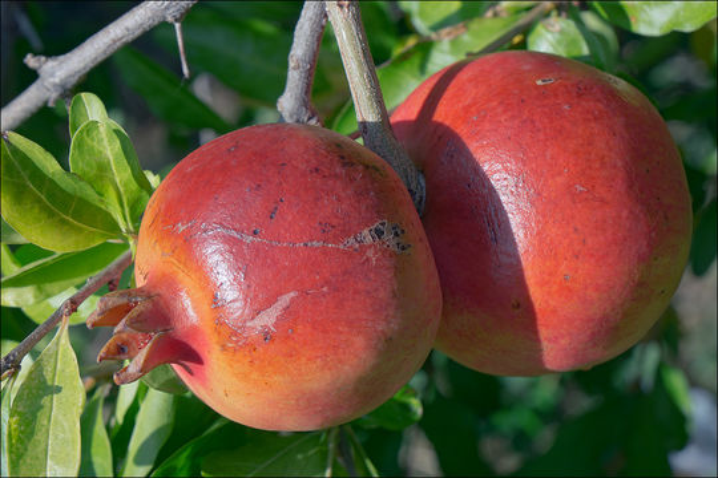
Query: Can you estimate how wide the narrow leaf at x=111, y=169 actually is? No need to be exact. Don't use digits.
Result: Seventeen millimetres.
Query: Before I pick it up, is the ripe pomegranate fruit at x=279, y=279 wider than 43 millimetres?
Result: Yes.
